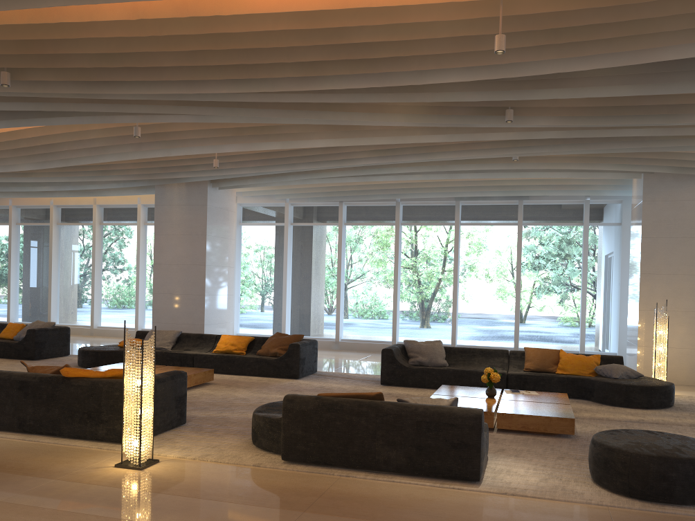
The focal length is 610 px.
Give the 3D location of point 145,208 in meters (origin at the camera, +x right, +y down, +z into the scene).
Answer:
(-5.31, -1.35, 16.42)

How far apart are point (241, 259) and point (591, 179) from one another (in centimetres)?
840

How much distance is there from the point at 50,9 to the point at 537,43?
14.8 ft

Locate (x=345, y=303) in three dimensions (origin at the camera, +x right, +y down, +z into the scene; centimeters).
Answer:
(-6, 103, 1472)

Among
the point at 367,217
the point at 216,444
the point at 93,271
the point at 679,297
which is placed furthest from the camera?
the point at 93,271

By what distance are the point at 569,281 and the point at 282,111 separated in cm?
839

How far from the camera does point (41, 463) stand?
5.04m

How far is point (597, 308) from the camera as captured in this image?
13.0m

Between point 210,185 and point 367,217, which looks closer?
point 210,185

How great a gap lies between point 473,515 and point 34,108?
6719mm

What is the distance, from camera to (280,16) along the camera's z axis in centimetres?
573

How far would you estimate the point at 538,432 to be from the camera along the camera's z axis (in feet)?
20.9

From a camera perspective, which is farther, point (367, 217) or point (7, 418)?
point (367, 217)

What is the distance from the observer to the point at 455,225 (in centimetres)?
1382

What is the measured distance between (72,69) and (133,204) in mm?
10148

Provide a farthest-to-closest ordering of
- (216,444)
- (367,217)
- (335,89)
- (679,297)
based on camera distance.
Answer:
(367,217)
(679,297)
(335,89)
(216,444)

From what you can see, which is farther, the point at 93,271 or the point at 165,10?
the point at 93,271

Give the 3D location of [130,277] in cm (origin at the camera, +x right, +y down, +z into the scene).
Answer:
(-576, 47, 1650)

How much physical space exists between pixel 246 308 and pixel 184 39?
10001 millimetres

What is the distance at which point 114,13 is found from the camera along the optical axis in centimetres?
587

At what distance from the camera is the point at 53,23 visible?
20.2 ft

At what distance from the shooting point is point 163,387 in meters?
6.02

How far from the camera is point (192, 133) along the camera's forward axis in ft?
30.8
